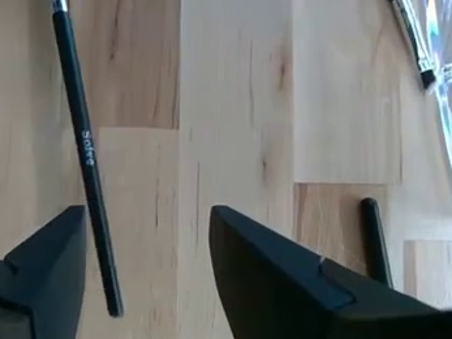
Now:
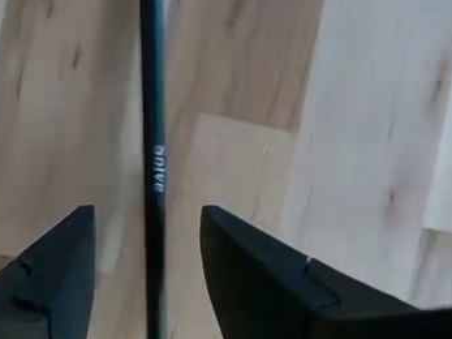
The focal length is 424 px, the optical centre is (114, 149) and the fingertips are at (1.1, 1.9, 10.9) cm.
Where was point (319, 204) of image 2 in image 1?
[207, 179]
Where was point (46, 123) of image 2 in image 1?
out of view
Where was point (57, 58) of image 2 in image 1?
out of view
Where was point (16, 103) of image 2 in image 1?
out of view
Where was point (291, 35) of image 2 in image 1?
[159, 56]
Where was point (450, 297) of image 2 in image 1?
[326, 236]
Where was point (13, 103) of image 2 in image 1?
out of view
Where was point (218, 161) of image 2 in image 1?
[121, 160]
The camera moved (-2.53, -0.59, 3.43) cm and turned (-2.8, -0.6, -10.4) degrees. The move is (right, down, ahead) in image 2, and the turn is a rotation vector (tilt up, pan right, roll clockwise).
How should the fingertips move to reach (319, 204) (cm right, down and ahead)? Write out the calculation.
In image 1: (207, 179)
Lens distortion: small
With the camera's turn undone = (207, 179) rotated by (2.8, 0.6, 10.4) degrees = (206, 175)
Disparity in x = 206 - 319 = -113 px
Pixels from centre = 206 - 114 = 92 px
Depth = (focal length * move right - pixels from centre * move ahead) / disparity = (424 * (-2.53) - 92 * 3.43) / (-113) = (-1072.72 - 315.56) / (-113) = -1388.28 / (-113) = 12.3 cm
Right of the camera = (x - centre x) * depth / focal length = (319 - 114) * 12.3 / 424 = 5.9 cm
Down from the camera = (y - centre y) * depth / focal length = (204 - 149) * 12.3 / 424 = 1.6 cm
Offset = (right, down, depth) - fingertips = (5.9, 1.6, 12.3) - (1.1, 1.9, 10.9) = (4.8, -0.3, 1.4) cm
Between the fingers? maybe
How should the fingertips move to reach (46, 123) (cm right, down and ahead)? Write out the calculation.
In image 1: out of view, so can't triangulate
Depth ≈ 11.5 cm
Right of the camera = (x - centre x) * depth / focal length = (46 - 114) * 11.5 / 424 = -1.8 cm
Down from the camera = (y - centre y) * depth / focal length = (123 - 149) * 11.5 / 424 = -0.7 cm
Offset = (right, down, depth) - fingertips = (-1.8, -0.7, 11.5) - (1.1, 1.9, 10.9) = (-2.9, -2.6, 0.6) cm
Between the fingers? no
